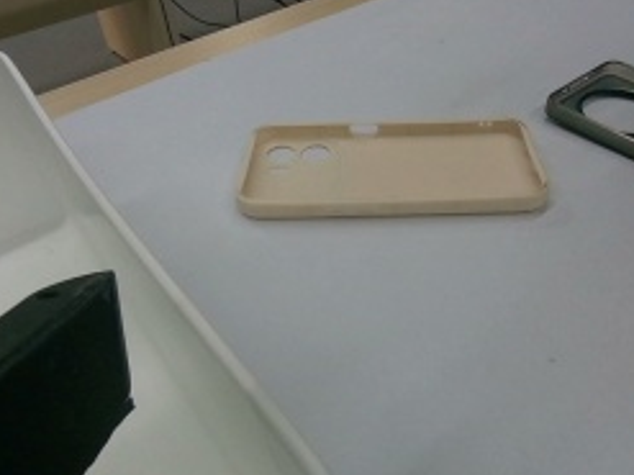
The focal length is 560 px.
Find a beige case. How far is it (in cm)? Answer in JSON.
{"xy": [394, 168], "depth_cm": 32.8}
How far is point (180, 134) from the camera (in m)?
0.367
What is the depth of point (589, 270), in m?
0.263
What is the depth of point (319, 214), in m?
0.299
